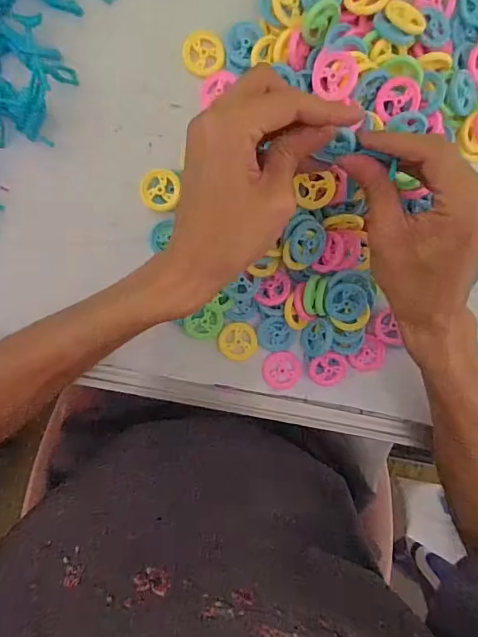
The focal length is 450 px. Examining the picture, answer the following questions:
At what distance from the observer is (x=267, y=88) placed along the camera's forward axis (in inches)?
9.16

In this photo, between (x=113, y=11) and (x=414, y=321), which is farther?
(x=113, y=11)

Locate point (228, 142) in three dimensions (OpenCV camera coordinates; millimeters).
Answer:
(-5, -89, 226)

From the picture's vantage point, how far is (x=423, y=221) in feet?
0.800

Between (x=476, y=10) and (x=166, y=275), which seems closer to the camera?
(x=166, y=275)

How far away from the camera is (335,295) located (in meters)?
0.326

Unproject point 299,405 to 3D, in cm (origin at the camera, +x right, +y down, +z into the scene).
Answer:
(4.9, 7.0, 36.5)

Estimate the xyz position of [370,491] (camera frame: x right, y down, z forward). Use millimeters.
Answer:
(136, 179, 466)

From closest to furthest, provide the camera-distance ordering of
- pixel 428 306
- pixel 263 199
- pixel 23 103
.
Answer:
pixel 263 199 → pixel 428 306 → pixel 23 103

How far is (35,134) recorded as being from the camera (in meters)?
0.308

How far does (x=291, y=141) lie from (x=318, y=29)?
0.403ft

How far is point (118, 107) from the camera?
0.321m

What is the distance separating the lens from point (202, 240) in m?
0.235

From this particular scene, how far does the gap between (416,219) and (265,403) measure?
0.608 feet

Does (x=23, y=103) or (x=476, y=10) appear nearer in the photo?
(x=23, y=103)

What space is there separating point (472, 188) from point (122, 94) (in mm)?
241

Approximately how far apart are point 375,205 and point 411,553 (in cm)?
56.9

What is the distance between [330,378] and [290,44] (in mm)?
242

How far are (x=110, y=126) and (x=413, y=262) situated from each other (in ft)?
0.751

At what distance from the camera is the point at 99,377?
33.3 cm

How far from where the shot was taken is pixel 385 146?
0.243m

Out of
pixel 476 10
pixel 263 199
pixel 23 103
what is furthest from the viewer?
pixel 476 10

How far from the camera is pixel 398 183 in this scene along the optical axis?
0.248 m
